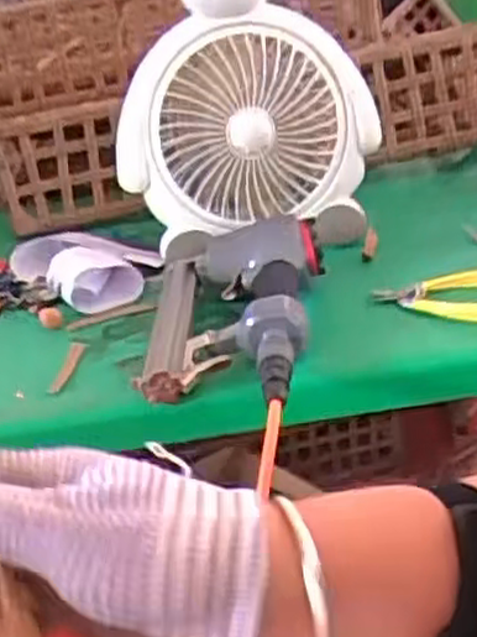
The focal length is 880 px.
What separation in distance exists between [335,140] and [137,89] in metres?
0.190

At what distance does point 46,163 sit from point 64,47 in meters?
0.260

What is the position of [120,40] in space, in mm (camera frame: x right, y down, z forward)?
(-155, -365, 1222)

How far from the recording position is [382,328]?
2.450ft

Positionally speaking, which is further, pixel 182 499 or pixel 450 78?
pixel 450 78

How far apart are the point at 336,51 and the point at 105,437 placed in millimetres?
414

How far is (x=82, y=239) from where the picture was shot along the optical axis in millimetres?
983

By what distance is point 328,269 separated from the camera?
0.831m

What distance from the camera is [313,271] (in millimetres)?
807

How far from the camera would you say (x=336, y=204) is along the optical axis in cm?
88.6

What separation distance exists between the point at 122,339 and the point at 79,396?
0.094m

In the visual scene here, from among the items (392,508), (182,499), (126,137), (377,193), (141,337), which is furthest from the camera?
(377,193)

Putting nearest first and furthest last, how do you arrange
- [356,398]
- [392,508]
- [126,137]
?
[392,508], [356,398], [126,137]

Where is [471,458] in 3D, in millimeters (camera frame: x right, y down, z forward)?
(362, 216, 1335)

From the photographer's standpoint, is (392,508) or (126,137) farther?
(126,137)

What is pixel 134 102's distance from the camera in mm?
850

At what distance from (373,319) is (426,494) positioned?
463 millimetres

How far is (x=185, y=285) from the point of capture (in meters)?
0.862

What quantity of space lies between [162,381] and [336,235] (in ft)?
0.894

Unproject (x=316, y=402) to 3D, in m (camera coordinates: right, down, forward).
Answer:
(0.063, 0.068, 0.701)

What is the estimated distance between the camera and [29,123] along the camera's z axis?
3.442ft

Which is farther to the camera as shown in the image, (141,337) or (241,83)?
(241,83)

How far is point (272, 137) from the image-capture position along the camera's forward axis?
0.847 metres
